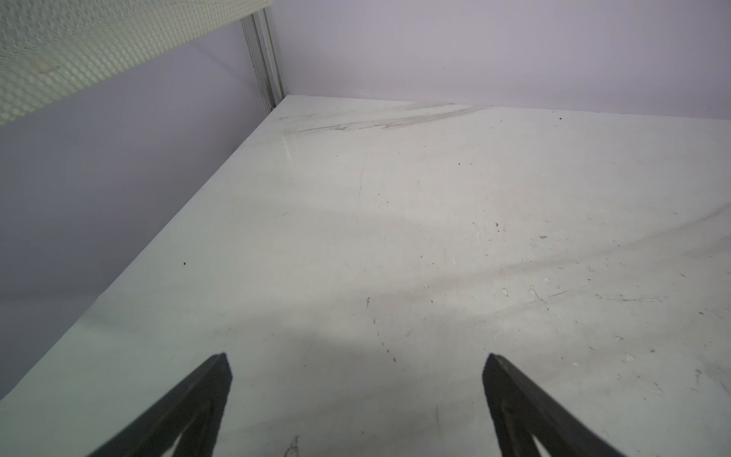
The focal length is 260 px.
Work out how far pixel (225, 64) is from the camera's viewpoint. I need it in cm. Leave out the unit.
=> 34.1
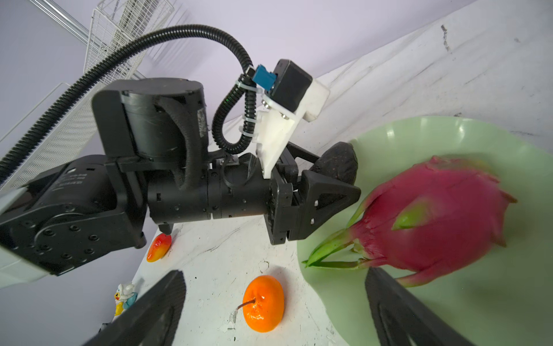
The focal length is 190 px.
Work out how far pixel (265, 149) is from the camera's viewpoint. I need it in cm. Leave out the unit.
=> 16.7
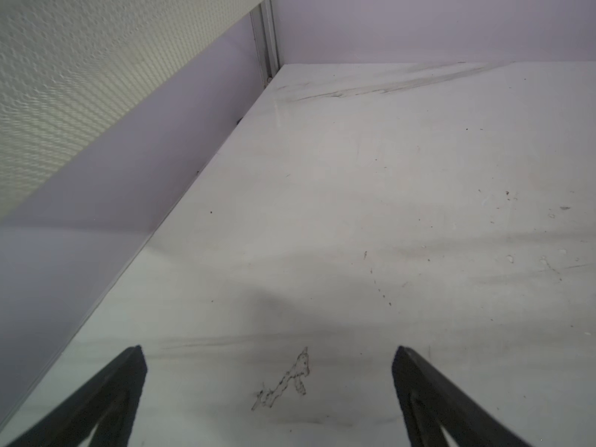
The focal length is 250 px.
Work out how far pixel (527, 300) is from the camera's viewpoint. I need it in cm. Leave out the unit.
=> 17.7
